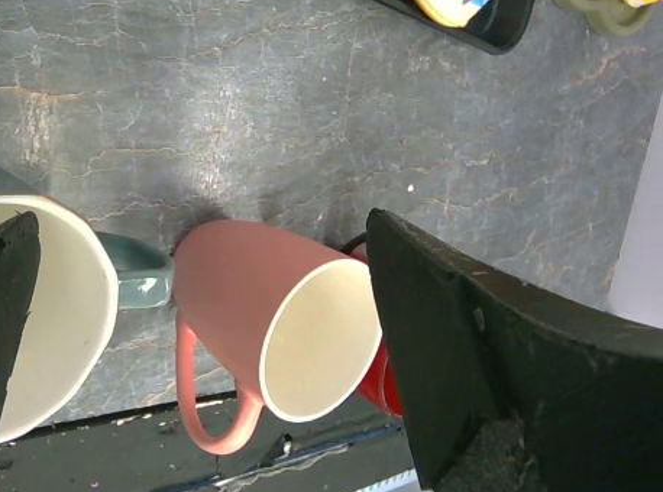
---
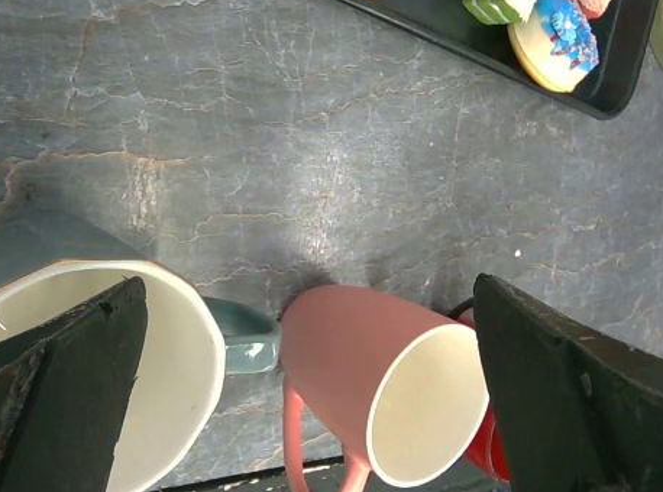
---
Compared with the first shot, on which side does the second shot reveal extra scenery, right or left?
Left.

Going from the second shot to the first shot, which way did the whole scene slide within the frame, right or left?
Left.

